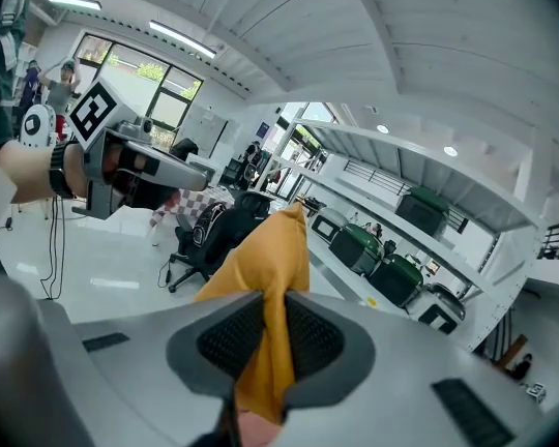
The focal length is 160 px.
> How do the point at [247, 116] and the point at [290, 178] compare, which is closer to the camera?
the point at [247, 116]
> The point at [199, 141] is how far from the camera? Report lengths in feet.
10.5 feet
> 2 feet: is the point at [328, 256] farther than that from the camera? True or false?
true
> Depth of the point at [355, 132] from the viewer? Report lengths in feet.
2.9 feet
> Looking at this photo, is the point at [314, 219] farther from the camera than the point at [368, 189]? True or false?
false
